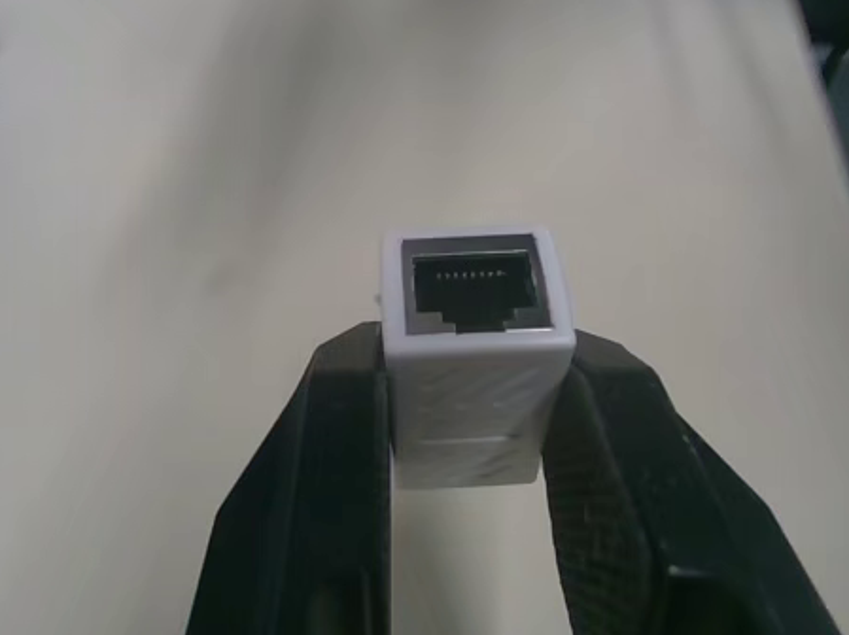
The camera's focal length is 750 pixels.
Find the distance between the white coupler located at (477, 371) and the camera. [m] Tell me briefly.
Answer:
Along the camera's viewing axis, the white coupler located at (477, 371) is 0.082 meters out.
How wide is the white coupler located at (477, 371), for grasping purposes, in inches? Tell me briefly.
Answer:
In reality, the white coupler located at (477, 371) is 0.8 inches wide.
